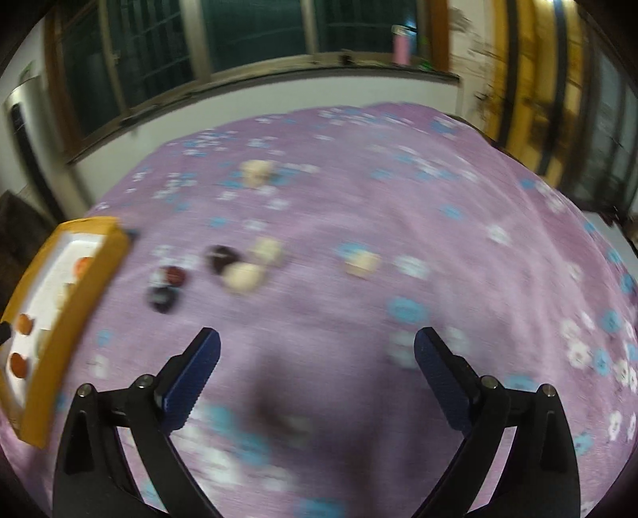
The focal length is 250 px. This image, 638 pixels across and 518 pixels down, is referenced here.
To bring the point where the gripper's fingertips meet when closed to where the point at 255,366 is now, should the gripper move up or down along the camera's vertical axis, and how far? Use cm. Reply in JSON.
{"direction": "down", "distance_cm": 3.0}

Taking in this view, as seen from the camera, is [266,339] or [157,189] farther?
[157,189]

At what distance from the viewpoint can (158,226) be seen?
269mm

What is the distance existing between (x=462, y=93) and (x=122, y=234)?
4.839 ft

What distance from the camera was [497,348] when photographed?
12.5cm

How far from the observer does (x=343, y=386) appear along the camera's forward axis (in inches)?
5.15

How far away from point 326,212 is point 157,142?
144.3cm

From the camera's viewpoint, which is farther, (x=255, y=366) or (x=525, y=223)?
(x=525, y=223)

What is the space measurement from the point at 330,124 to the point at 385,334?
0.43 meters

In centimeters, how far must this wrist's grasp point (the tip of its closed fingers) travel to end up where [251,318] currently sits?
6.2

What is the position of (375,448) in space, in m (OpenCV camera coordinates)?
(0.032, 0.101, 0.103)

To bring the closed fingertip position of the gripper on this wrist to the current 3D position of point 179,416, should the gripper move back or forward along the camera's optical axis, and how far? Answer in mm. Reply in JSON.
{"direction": "back", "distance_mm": 67}

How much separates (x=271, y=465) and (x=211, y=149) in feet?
1.71

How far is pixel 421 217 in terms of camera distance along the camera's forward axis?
213mm

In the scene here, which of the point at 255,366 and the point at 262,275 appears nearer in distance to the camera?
the point at 255,366

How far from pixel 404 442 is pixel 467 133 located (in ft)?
1.53

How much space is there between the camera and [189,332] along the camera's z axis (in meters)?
0.16

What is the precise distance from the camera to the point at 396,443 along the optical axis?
0.335 feet

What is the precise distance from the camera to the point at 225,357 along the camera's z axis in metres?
0.15

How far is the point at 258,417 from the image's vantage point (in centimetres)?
12.1

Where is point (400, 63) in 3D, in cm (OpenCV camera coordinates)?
(40.4, -95.8, 83.9)

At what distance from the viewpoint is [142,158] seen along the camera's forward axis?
1157 millimetres

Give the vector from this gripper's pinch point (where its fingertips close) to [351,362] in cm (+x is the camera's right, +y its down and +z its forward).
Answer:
(2.0, 2.4, 1.2)

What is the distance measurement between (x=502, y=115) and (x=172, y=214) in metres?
1.48

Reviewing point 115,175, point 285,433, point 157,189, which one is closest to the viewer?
point 285,433

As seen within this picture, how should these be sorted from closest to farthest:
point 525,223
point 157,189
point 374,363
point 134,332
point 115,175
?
point 374,363
point 134,332
point 525,223
point 157,189
point 115,175

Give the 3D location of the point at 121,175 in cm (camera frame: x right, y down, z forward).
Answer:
(-133.8, -60.1, 121.2)
